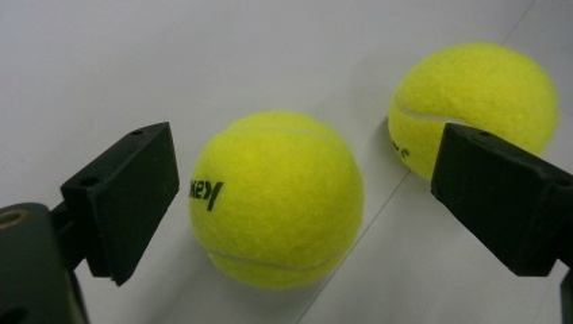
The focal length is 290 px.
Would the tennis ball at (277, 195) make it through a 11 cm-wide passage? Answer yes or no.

yes

